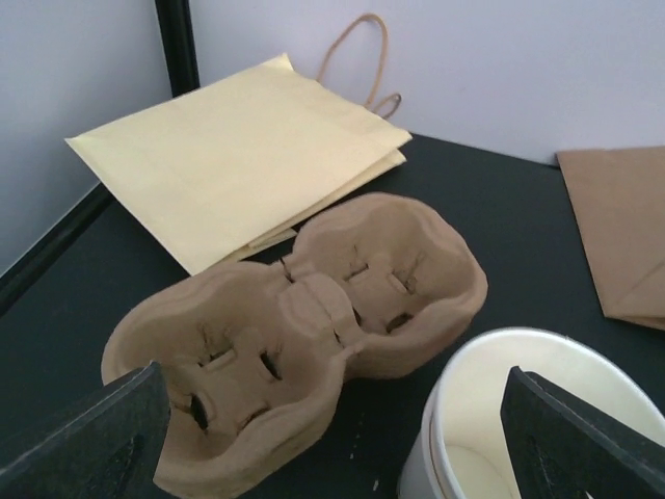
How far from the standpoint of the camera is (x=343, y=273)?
28.1 centimetres

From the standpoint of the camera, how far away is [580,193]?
44.6 cm

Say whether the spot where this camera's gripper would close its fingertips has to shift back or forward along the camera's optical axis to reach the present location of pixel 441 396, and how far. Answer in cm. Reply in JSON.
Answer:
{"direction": "forward", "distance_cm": 4.9}

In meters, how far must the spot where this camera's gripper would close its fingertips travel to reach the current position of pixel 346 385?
0.189

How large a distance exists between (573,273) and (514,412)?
33.6 centimetres

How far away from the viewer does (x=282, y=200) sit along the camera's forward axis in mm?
351

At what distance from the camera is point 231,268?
0.754ft

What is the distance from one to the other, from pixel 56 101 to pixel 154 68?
15.9cm

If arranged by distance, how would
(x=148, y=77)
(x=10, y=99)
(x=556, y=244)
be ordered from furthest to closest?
1. (x=148, y=77)
2. (x=556, y=244)
3. (x=10, y=99)

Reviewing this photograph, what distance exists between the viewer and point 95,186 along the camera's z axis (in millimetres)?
443

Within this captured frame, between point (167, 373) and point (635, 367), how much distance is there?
335mm

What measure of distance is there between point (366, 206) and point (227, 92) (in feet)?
0.859

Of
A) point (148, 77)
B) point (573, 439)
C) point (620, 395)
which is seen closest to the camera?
point (573, 439)

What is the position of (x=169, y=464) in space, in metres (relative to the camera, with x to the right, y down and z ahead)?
(-0.066, 0.085, 0.162)

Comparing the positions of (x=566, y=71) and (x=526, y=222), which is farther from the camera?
(x=566, y=71)

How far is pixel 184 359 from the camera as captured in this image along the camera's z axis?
0.760 ft

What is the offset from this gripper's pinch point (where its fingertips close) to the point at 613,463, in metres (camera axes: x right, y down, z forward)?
(0.040, -0.003, -0.038)

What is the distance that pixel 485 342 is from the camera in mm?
162

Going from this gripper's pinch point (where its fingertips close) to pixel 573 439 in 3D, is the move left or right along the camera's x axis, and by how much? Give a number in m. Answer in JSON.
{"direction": "right", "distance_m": 0.039}

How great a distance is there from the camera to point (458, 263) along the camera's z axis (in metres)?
0.254

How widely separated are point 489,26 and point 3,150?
478mm

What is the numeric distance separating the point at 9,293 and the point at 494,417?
350 mm

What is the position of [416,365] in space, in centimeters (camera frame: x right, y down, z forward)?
(4.7, 6.5, 23.2)

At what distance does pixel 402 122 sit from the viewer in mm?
531

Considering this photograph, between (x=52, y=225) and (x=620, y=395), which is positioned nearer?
(x=620, y=395)

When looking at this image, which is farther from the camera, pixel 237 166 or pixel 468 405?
pixel 237 166

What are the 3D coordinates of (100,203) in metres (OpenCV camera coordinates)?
(-0.220, -0.046, 0.381)
